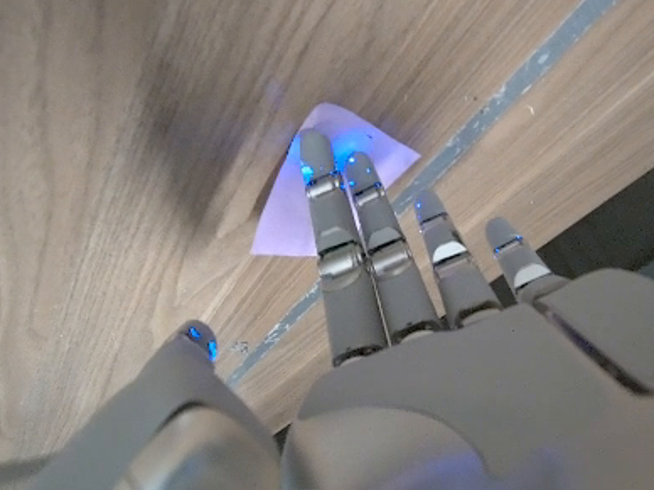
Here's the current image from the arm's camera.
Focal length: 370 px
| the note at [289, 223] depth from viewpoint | 8 inches |
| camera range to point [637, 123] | 10 inches |
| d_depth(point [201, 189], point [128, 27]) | 2 inches |
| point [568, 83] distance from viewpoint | 8 inches |
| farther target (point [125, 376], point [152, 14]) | point [125, 376] |
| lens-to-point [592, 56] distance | 7 inches |
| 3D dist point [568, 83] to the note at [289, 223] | 7 inches |
